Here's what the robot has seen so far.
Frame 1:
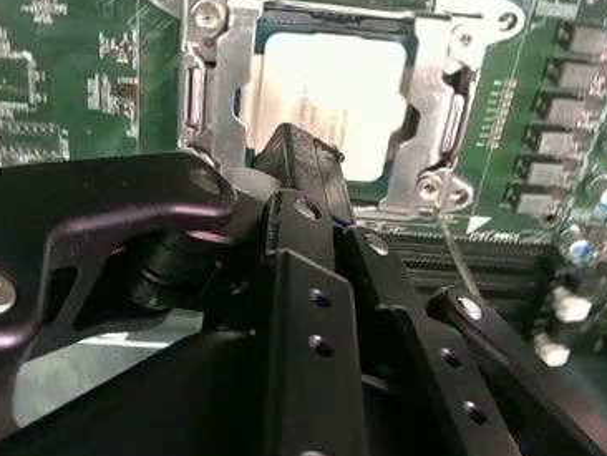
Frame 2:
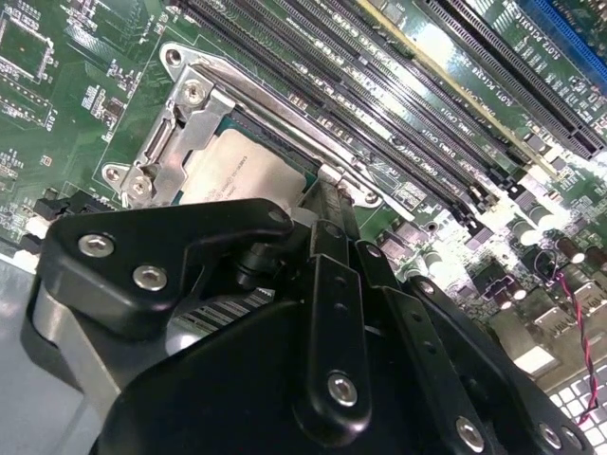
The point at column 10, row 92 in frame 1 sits 19 centimetres from the camera.
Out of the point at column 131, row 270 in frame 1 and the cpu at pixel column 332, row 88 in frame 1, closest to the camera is the point at column 131, row 270 in frame 1.
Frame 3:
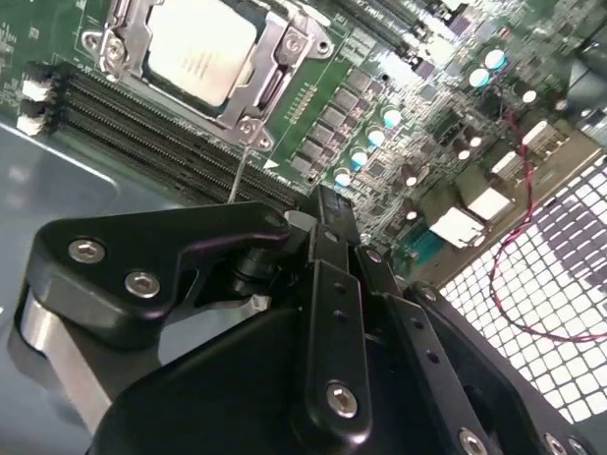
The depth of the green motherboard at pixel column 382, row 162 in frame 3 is 21 centimetres.
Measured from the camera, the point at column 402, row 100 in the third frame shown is 19 centimetres away.
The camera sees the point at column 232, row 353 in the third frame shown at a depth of 7 centimetres.
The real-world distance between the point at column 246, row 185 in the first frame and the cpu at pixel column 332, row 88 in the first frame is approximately 6 centimetres.
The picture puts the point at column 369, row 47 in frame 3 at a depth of 18 centimetres.
